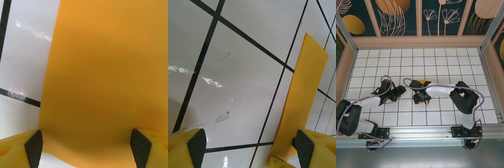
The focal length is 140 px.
From the camera's viewpoint, the farther of the point at (x=247, y=71) and the paper near (x=305, y=101) is the paper near (x=305, y=101).
Seen from the camera, of the point at (x=204, y=31) and the point at (x=234, y=132) the further one is the point at (x=234, y=132).
Of the point at (x=318, y=145) and the point at (x=290, y=163), the camera is farther from the point at (x=290, y=163).
Seen from the camera, the point at (x=172, y=100) lies at a depth of 3.4 inches.
In this image, the depth of the point at (x=301, y=127) is roughly 9.7 inches.
The point at (x=318, y=145) and the paper near (x=305, y=101) are 6.9 inches apart.
